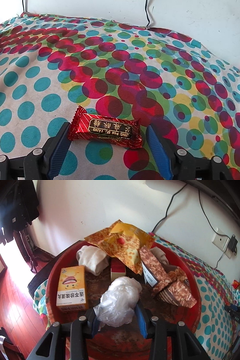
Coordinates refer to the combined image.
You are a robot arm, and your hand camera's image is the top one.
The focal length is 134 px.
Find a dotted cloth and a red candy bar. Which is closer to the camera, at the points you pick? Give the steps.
Dotted cloth: at (23, 85), depth ≈ 15.4 cm
Red candy bar: at (105, 130), depth ≈ 10.7 cm
Depths: 10.7 < 15.4
Closer: red candy bar
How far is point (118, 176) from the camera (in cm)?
9.6
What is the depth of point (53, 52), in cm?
19.8
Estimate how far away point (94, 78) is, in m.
0.162
